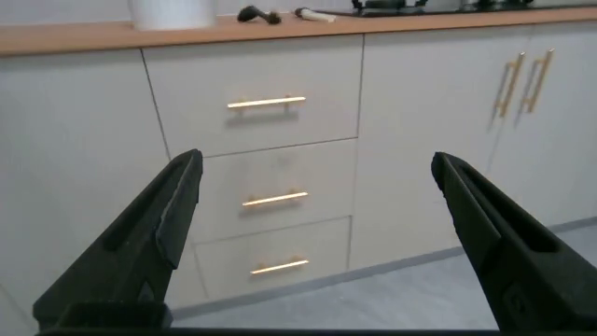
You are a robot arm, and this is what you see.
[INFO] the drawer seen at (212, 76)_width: 0.205 m.
